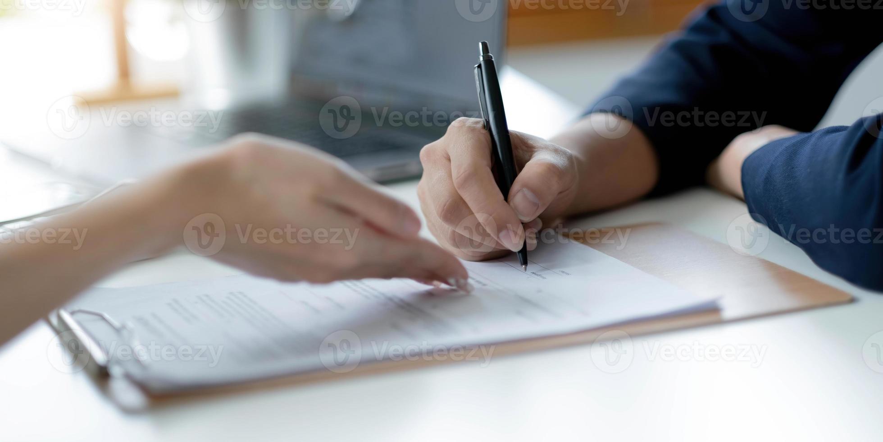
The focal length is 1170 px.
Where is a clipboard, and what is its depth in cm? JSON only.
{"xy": [644, 255], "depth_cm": 57.0}
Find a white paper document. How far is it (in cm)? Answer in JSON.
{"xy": [361, 319], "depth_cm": 49.7}
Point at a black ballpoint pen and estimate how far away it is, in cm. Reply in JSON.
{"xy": [496, 128], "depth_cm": 56.7}
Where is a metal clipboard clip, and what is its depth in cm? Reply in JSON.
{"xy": [93, 345], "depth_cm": 47.8}
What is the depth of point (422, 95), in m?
0.846
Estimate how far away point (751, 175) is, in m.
0.617
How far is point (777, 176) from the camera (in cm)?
59.5
